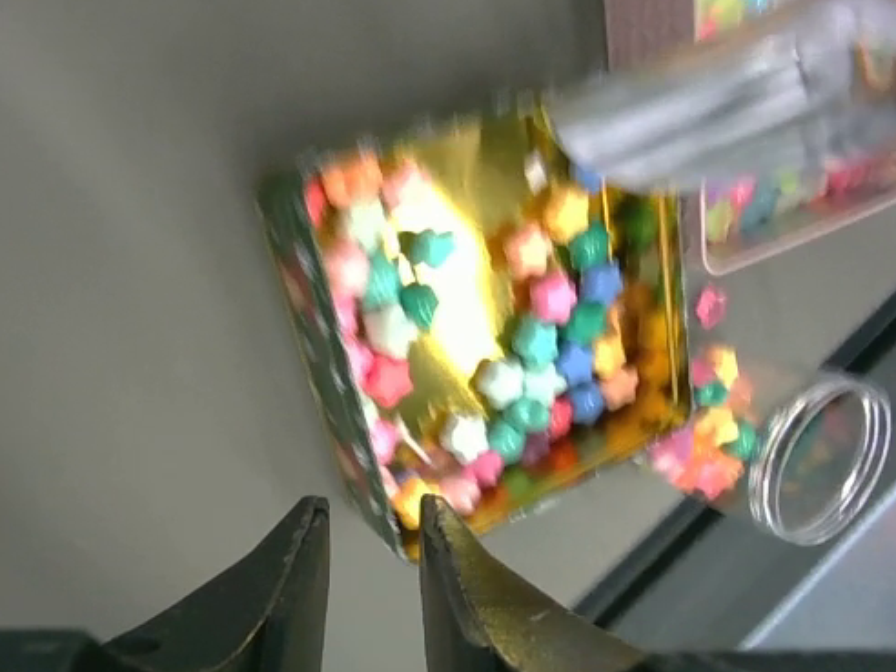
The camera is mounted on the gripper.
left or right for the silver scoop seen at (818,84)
Right
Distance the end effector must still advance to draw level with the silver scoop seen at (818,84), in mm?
131 mm
